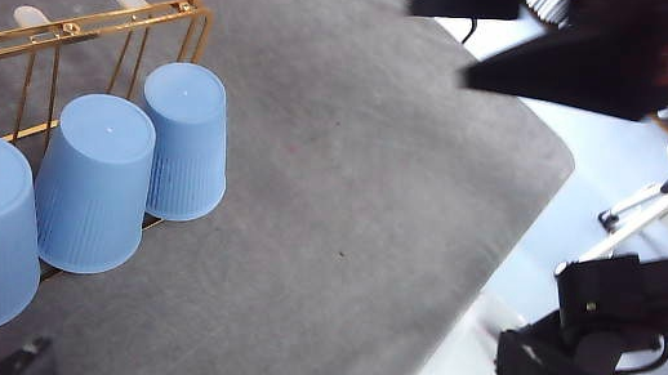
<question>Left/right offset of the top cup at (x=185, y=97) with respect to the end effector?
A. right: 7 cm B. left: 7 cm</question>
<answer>B. left: 7 cm</answer>
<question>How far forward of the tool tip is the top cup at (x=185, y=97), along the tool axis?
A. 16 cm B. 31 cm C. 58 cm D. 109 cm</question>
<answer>B. 31 cm</answer>
